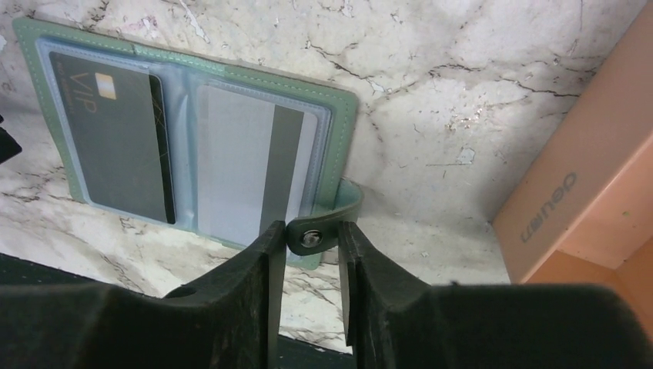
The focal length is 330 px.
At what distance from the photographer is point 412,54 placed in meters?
0.13

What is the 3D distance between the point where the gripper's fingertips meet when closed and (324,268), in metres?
0.06

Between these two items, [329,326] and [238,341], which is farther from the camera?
[329,326]

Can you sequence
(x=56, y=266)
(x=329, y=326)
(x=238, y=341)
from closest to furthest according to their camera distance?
(x=238, y=341) → (x=329, y=326) → (x=56, y=266)

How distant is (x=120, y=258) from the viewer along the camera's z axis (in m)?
0.23

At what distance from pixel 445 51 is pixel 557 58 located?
0.04 metres

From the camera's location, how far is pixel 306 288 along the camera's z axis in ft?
0.69

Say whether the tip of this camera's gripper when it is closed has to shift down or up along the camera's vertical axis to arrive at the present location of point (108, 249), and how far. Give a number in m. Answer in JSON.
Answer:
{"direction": "down", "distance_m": 0.026}

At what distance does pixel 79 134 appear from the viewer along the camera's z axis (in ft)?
0.57

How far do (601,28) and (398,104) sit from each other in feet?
0.23

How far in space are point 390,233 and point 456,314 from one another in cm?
14.4

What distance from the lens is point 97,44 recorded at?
15.2 centimetres

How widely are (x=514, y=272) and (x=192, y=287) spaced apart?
114 mm

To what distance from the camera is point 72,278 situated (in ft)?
0.86

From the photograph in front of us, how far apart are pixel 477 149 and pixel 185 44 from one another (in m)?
0.14

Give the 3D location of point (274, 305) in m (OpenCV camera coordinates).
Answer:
(-0.017, 0.037, 0.104)

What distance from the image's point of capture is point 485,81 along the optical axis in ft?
0.42

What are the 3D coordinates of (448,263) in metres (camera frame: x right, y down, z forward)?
(0.063, 0.040, 0.176)

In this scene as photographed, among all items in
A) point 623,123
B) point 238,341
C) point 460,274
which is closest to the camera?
point 238,341

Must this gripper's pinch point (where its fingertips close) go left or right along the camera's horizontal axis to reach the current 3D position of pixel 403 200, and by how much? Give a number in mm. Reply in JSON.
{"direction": "right", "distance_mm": 43}

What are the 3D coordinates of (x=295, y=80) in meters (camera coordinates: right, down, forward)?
(-0.015, -0.046, 0.144)

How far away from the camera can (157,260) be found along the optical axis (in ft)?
0.74

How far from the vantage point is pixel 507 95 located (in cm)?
12.9

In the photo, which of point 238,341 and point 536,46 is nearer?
point 238,341

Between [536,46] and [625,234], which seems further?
[625,234]

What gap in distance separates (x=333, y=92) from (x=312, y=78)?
0.43 inches

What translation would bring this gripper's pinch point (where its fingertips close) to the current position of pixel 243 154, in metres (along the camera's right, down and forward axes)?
(-0.036, -0.034, 0.017)
